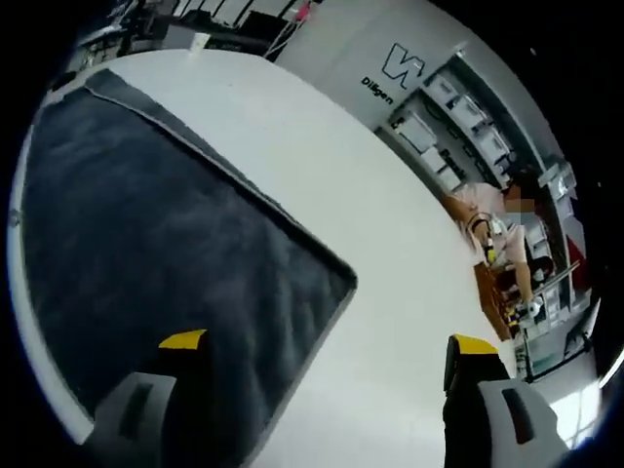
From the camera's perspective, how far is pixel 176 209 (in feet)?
0.538

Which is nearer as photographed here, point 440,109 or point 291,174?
point 291,174

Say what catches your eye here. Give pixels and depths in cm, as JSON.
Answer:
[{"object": "towel", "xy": [166, 245], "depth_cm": 14.3}]

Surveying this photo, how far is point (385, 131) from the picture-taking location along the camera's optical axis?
6.720 ft

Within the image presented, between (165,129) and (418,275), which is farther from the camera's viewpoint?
(418,275)

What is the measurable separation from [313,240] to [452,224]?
85.4 centimetres

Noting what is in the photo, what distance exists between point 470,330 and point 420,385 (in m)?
0.313

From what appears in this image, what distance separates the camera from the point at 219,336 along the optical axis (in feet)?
0.443

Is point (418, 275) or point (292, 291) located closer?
point (292, 291)

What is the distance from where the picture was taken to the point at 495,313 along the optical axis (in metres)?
0.545

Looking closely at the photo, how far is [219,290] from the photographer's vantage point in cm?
15.6

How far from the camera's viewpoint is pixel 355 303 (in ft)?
0.796

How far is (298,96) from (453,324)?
2.662 feet

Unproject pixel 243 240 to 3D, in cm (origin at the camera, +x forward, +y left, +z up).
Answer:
(19.3, 8.0, 0.2)

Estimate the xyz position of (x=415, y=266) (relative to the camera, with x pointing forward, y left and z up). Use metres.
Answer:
(0.383, -0.183, -0.048)

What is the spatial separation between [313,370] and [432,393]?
227 millimetres

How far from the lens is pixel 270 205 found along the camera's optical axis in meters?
0.234

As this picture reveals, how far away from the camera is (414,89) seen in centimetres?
133.3
